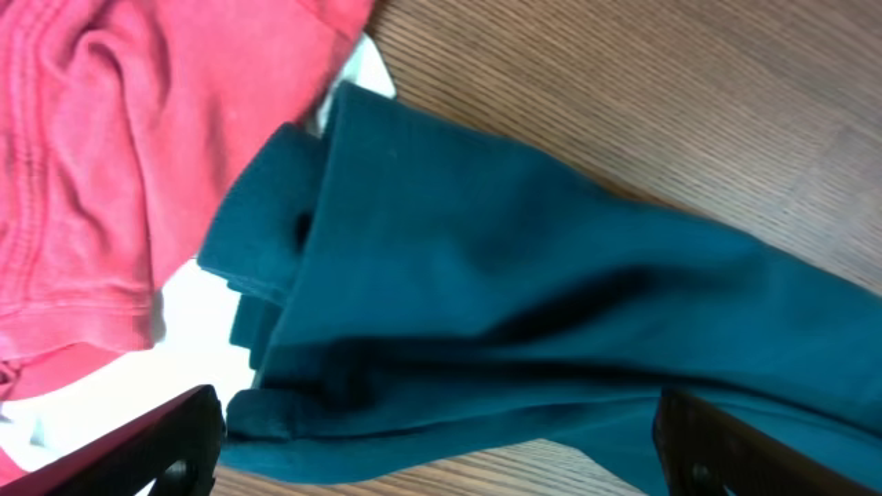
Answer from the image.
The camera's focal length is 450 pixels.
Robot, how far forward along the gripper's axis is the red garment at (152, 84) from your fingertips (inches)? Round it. 3
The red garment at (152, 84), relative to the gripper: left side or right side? left
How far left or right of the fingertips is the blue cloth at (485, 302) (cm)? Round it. right 2
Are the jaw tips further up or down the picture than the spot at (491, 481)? up
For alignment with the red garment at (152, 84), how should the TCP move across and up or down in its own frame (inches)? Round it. left 4 / up 2
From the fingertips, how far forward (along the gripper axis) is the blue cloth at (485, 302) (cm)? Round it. 8
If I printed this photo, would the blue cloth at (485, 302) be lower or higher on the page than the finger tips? higher
